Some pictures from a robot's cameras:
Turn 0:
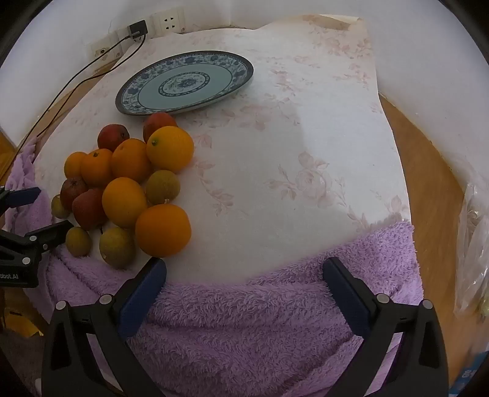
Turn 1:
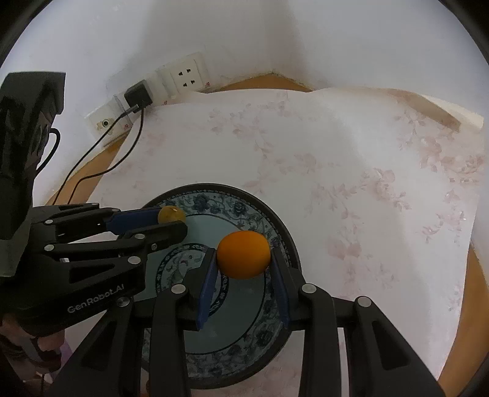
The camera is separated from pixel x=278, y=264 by 10.0cm.
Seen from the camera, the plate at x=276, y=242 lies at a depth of 13.8cm.
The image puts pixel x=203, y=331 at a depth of 11.7cm.
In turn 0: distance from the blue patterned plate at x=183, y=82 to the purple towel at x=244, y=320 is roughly 25.7cm
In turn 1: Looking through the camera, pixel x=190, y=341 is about 11.3cm away.
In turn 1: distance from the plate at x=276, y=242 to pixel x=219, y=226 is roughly 5.2cm
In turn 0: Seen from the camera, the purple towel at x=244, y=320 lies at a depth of 8.7cm.
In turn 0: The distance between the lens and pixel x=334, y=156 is 15.2cm.
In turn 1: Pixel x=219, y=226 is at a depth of 16.3cm.
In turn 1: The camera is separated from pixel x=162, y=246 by 12.2cm.
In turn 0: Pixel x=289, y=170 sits 14.3cm from the camera.
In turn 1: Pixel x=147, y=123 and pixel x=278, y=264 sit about 30.5cm from each other.
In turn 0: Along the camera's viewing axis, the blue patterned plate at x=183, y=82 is 19.5cm out.
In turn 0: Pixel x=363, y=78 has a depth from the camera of 22.1cm.
